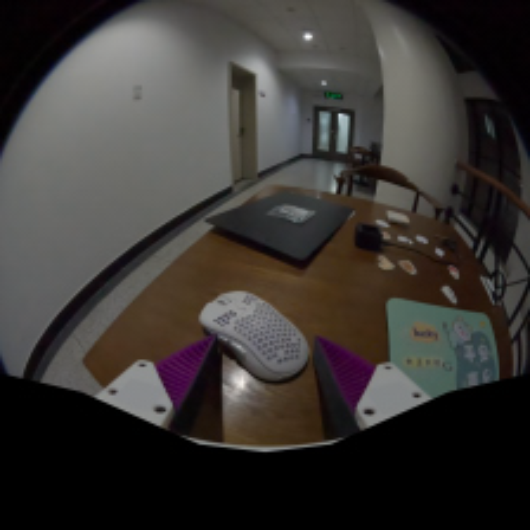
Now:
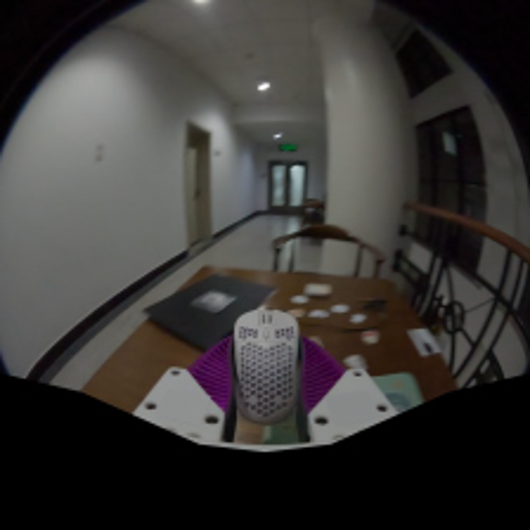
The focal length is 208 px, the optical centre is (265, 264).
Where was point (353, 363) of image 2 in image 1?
[447, 293]
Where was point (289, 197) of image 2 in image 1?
[335, 143]
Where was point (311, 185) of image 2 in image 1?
[357, 134]
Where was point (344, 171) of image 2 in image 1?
[400, 120]
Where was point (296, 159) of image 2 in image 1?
[342, 107]
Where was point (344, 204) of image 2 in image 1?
[400, 151]
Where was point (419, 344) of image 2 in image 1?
[489, 291]
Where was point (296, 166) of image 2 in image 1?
[342, 114]
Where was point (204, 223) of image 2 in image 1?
[249, 161]
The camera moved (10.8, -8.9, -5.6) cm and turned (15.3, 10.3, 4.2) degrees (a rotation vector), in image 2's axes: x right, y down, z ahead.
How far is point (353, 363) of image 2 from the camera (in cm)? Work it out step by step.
Match in image 1: (447, 293)
Lens distortion: too large to triangulate
Estimated depth: about 34.0 cm
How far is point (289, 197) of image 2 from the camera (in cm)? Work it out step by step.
Match in image 1: (335, 143)
Lens distortion: too large to triangulate
Estimated depth: about 687.7 cm
